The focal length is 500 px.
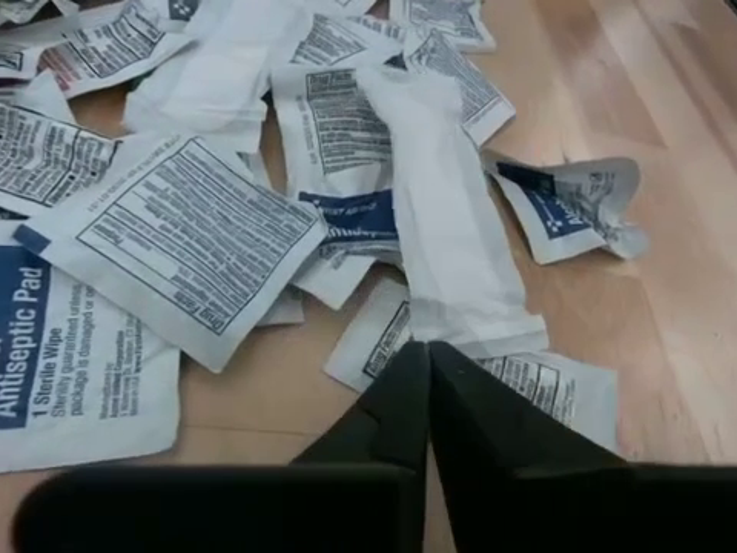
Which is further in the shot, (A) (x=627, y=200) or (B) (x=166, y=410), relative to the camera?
(A) (x=627, y=200)

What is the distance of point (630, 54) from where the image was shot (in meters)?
0.25

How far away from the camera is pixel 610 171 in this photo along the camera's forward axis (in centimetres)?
14.4

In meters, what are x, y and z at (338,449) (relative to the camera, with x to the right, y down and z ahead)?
(-0.004, 0.021, 0.061)

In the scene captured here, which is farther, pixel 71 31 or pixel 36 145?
pixel 71 31

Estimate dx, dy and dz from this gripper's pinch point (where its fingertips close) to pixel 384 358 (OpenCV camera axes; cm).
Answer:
(-1.0, -0.2, -0.2)

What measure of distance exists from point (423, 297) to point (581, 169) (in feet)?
0.24

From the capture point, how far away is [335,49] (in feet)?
0.51

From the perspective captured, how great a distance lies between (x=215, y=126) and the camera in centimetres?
12.8

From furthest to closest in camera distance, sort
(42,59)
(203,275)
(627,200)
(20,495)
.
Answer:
(627,200) > (42,59) > (203,275) > (20,495)

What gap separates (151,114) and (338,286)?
65 millimetres

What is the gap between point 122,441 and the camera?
8.6 cm

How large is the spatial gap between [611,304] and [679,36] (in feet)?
0.77

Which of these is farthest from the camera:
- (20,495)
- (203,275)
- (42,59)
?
(42,59)

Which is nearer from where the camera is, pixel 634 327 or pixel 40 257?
pixel 40 257

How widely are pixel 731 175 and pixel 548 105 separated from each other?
0.09 metres

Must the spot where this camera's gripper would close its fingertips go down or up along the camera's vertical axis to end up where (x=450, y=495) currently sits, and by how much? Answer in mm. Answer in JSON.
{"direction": "down", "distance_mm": 18}

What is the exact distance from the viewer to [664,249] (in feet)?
0.54

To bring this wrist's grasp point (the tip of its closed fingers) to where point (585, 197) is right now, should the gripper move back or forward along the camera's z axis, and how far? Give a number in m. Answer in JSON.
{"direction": "forward", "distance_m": 0.043}

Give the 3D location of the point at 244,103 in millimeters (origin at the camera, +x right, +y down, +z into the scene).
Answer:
(-33, -46, 134)

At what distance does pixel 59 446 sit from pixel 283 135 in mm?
88

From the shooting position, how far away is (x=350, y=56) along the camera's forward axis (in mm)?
156

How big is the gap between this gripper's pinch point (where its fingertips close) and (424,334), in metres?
0.007

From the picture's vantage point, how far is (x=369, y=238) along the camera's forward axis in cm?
12.0

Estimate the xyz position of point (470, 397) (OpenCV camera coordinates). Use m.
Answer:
(0.016, 0.019, 0.077)

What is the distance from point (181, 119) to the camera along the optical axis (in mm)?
126

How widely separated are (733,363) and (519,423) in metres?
0.11
